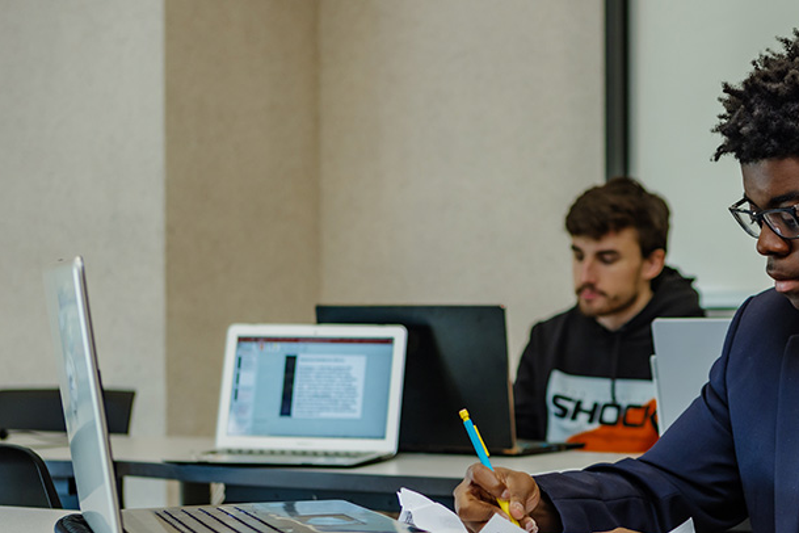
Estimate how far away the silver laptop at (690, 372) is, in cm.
215.6
